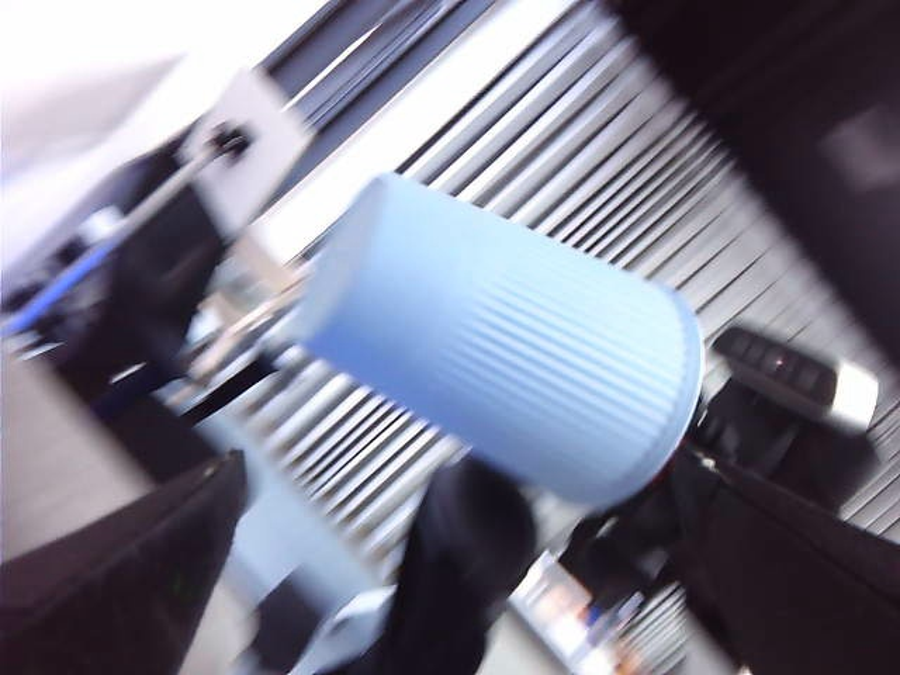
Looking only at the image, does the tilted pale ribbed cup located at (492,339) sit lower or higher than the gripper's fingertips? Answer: In the image, the tilted pale ribbed cup located at (492,339) appears higher than the gripper's fingertips.
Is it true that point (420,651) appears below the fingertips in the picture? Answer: Yes.
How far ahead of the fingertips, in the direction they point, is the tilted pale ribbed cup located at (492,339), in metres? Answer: Something like 0.056 metres.
